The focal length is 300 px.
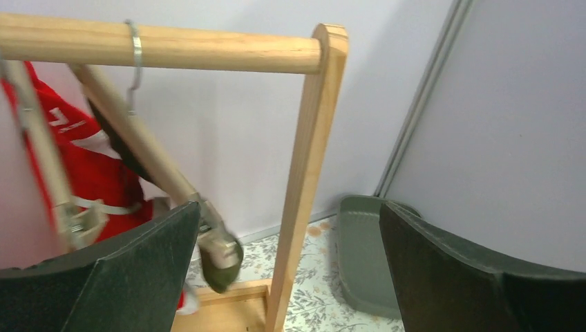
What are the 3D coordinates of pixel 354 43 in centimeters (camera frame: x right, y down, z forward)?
(12.6, -26.0, 61.4)

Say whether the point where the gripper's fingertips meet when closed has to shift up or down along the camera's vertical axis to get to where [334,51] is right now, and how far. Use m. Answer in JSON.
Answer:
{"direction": "up", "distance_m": 0.107}

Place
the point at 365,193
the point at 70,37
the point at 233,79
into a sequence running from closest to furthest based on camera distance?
the point at 70,37 < the point at 233,79 < the point at 365,193

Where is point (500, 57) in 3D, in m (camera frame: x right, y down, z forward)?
(0.457, -0.245, 0.651)

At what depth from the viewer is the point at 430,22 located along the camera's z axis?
2.265 ft

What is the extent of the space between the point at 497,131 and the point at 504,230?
239 mm

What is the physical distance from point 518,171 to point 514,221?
12.1 centimetres

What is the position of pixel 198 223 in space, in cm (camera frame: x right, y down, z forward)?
(-4.8, 2.8, 14.9)

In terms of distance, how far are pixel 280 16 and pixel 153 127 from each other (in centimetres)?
28.5

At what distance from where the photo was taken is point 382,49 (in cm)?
66.4

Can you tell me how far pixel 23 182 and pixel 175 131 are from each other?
0.233m

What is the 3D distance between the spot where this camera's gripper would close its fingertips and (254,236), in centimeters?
67.7

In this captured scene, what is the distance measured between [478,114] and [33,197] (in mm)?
911

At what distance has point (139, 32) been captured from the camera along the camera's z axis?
19.7cm

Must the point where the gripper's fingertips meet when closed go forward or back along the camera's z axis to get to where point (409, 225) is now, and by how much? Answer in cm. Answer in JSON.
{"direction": "back", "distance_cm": 3.7}

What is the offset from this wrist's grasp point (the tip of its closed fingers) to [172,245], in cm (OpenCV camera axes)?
(-4.5, 1.1, -3.3)

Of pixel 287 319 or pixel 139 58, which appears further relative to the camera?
pixel 287 319

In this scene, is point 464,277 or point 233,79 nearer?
point 464,277

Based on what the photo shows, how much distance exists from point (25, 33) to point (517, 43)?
2.605 feet

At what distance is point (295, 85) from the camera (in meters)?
0.597

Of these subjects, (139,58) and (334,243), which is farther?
(334,243)

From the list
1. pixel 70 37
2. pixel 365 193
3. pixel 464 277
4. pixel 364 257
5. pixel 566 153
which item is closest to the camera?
pixel 464 277

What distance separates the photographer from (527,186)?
65.0 cm

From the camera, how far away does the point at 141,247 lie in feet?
0.303

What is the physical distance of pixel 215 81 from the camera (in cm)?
50.8

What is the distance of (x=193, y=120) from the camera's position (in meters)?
0.531

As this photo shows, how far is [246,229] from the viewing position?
79.5 centimetres
